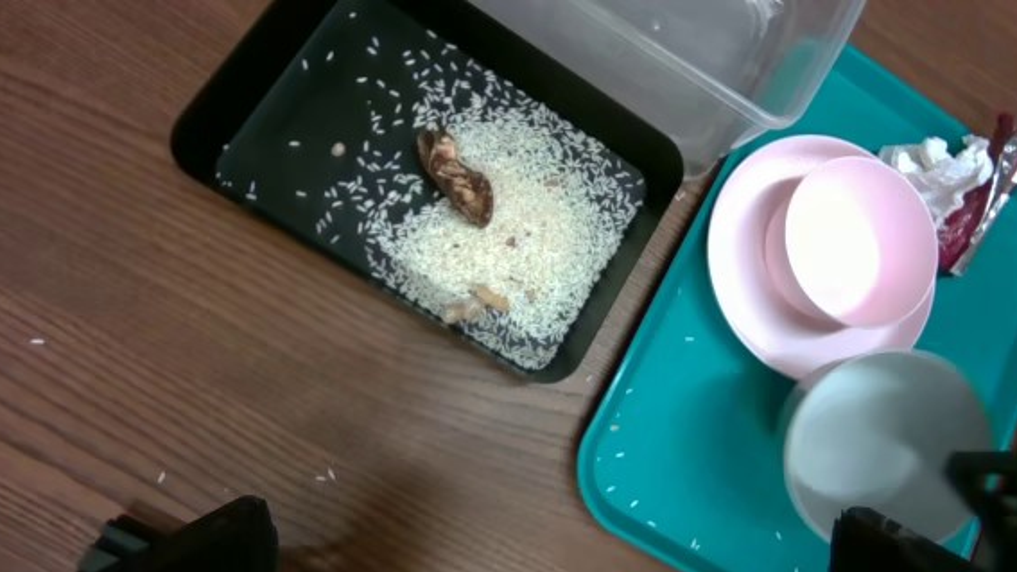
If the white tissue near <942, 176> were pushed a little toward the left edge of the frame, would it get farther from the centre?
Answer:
No
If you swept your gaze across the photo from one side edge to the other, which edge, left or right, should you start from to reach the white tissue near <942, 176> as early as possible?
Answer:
Right
